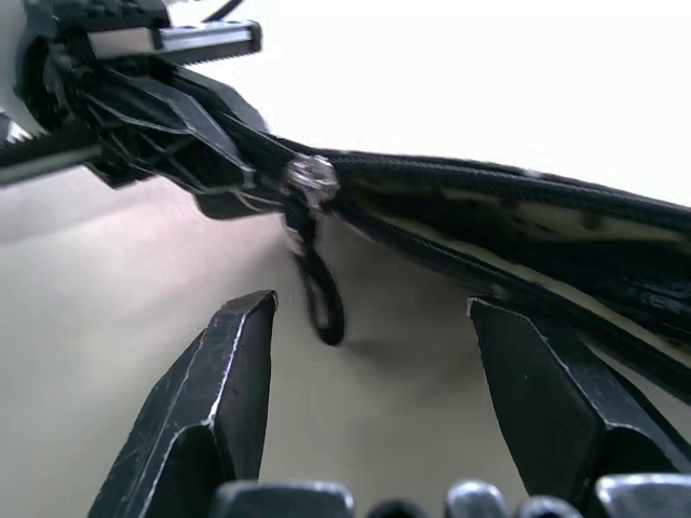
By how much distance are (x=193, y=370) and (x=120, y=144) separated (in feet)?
0.318

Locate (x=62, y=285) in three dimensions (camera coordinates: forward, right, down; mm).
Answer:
(187, -124, 12)

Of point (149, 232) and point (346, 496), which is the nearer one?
point (346, 496)

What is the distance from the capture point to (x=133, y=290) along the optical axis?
18.1 centimetres

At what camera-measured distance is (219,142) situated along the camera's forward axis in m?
0.118

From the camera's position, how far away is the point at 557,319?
8.2 cm

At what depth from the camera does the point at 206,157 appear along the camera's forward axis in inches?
4.68

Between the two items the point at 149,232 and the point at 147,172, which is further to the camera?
the point at 149,232

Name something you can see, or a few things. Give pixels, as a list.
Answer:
- black zipper pull cord (315, 283)

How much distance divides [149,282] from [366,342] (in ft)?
0.333

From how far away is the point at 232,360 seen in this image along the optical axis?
68mm

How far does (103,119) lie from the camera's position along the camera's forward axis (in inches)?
5.13

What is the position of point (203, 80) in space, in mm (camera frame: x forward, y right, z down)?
(141, -46, -60)

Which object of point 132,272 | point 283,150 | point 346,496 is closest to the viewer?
point 346,496

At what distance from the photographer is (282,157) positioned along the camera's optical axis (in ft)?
0.370

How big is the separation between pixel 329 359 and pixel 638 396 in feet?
0.303

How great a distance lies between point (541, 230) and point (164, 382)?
80 millimetres

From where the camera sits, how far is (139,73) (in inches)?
5.59
